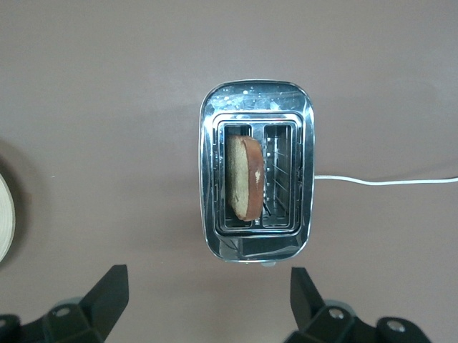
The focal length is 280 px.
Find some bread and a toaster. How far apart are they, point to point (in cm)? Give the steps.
Bread: at (243, 178), depth: about 33.4 cm
Toaster: at (303, 172), depth: about 37.2 cm
Difference in the image plane: about 8.3 cm
Depth difference = 37.2 - 33.4 = 3.8 cm
Total distance = sqrt(difference in the image plane^2 + depth difference^2) = sqrt(8.3^2 + 3.8^2) = 9.1 cm
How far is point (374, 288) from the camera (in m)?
0.599
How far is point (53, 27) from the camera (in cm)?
50.5
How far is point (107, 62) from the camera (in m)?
0.516
